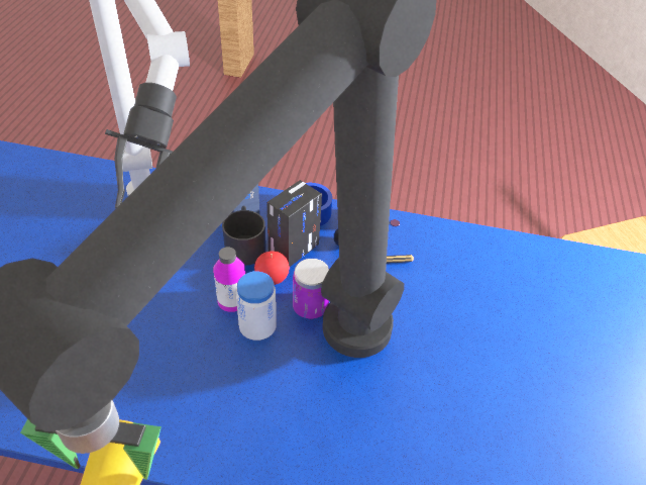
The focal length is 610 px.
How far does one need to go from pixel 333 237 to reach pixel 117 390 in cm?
78.6

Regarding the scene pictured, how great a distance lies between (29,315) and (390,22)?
1.336 ft

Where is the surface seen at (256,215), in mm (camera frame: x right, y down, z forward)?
(-135, -55, 1249)

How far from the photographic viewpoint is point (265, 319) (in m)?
1.083

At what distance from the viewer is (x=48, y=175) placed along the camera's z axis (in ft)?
4.626

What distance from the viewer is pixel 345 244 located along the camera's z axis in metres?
0.916

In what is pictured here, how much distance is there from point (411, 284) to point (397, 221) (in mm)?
179

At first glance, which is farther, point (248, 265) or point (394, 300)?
point (248, 265)

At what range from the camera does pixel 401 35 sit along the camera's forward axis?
1.991 ft

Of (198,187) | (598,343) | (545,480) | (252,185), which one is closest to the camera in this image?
(198,187)

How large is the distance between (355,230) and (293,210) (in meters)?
0.302

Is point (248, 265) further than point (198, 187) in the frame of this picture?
Yes

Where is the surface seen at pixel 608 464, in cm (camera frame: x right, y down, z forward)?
(47.2, 36.6, 98.9)

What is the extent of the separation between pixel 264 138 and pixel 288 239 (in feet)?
2.103

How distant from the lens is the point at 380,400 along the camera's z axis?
3.452 ft

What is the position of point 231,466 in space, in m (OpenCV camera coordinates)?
(-0.144, 0.353, 0.964)

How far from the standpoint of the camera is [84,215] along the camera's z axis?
1.327 metres

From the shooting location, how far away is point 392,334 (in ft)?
3.764

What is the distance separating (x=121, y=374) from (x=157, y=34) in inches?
24.62

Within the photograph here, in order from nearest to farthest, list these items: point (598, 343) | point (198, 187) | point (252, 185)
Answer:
1. point (198, 187)
2. point (252, 185)
3. point (598, 343)

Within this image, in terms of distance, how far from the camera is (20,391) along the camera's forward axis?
461 mm

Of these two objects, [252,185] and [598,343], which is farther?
[598,343]

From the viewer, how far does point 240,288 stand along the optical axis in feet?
3.444
